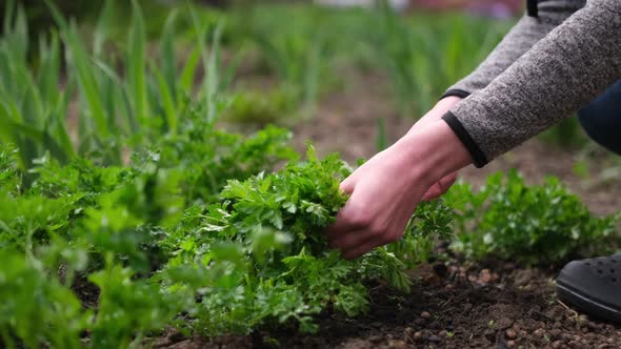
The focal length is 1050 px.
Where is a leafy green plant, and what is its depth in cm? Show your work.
Pixel: (282, 251)
Opposite edges: (168, 270), (448, 224)
Size in the image = sqrt((448 - 168)^2 + (270 - 224)^2) = 284 px
True size ≈ 33.0 cm
Depth = focal length * true size / size in the image = 1050 * 33.0 / 284 = 122.0 cm
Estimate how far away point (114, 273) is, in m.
1.096
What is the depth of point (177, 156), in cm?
158.9
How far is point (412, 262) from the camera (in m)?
1.459
